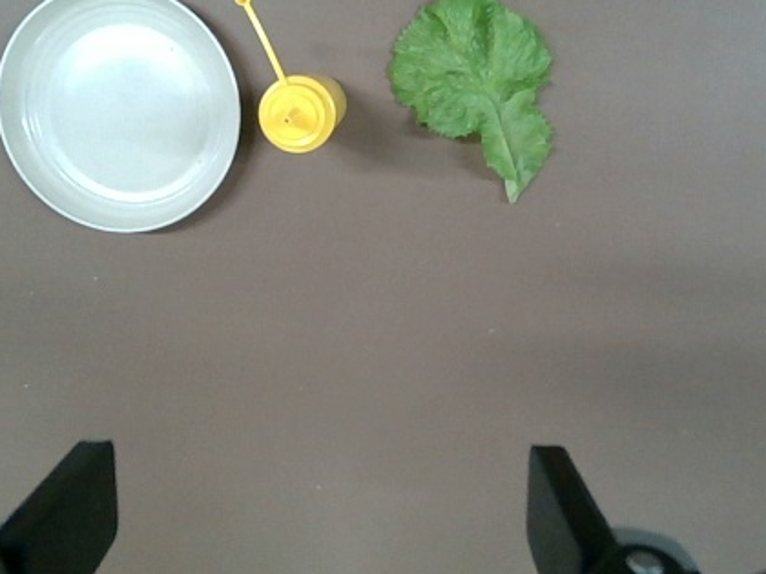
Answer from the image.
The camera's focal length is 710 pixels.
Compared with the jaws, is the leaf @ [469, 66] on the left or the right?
Right.
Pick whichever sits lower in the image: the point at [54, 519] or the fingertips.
The point at [54, 519].
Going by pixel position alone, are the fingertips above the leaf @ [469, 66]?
No.
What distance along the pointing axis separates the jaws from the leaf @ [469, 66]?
Approx. 0.402 m.
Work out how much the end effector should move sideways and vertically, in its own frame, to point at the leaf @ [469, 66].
Right by 0.088 m and up by 0.122 m.
